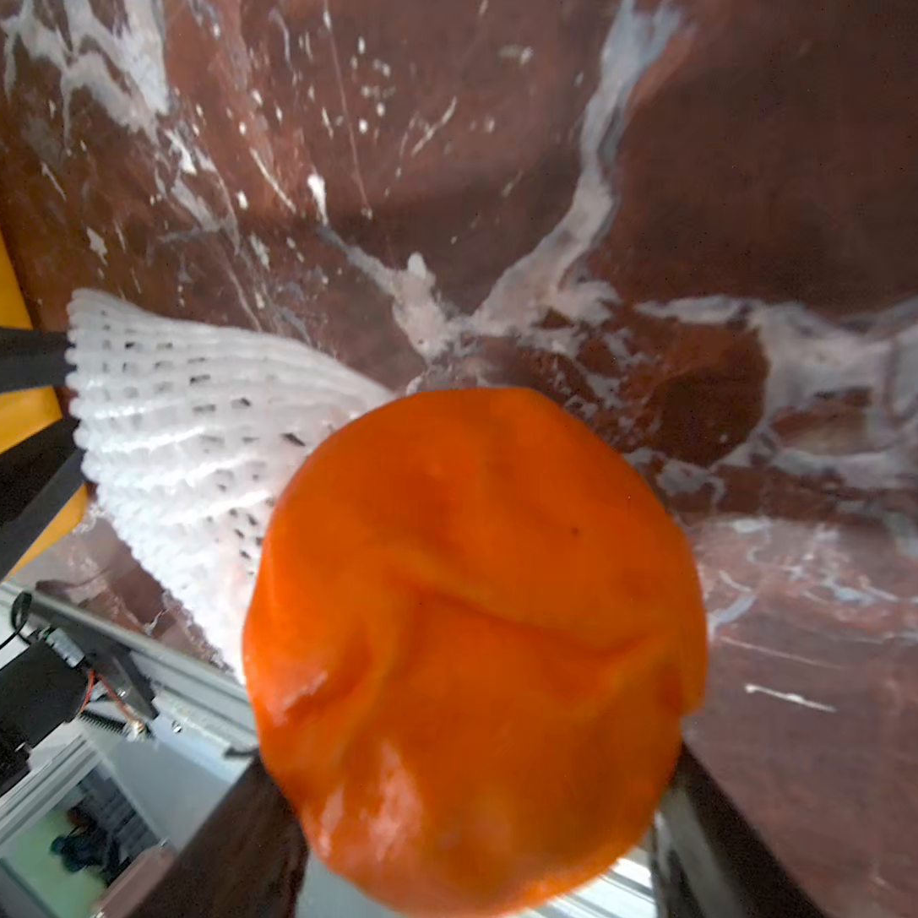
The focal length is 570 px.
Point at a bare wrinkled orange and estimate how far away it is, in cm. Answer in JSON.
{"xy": [475, 649], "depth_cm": 7.0}
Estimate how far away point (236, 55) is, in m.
0.13
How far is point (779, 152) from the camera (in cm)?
8.5
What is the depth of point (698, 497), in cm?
11.9
